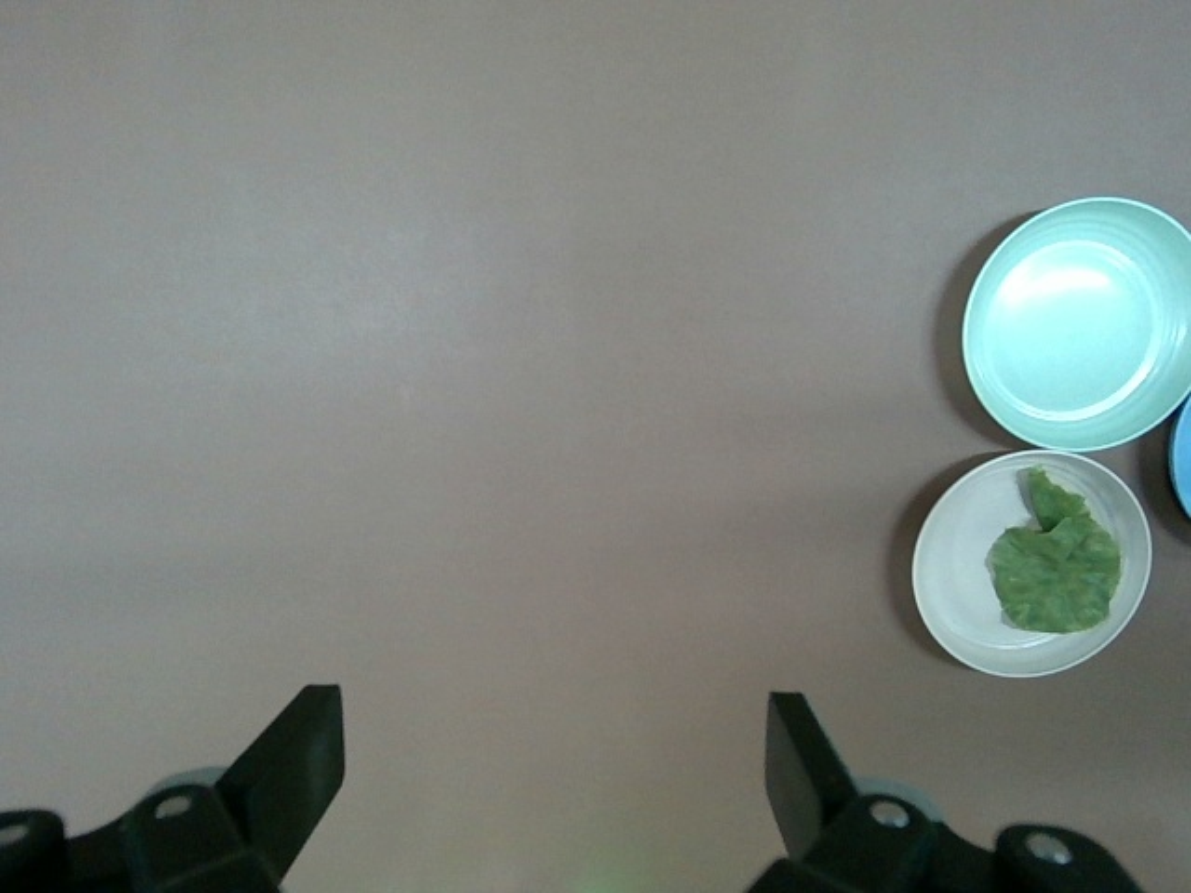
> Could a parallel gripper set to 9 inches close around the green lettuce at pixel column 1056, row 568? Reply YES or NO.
YES.
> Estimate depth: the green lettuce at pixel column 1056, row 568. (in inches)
24.0 inches.
